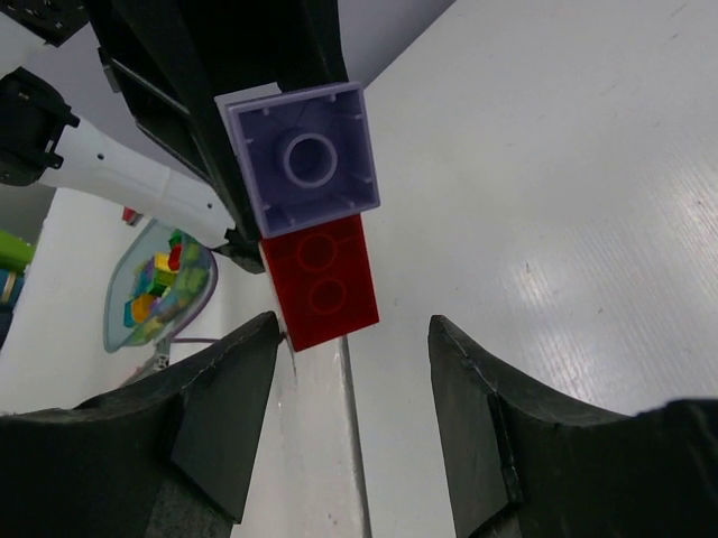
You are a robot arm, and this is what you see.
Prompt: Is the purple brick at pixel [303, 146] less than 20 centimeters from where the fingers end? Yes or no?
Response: yes

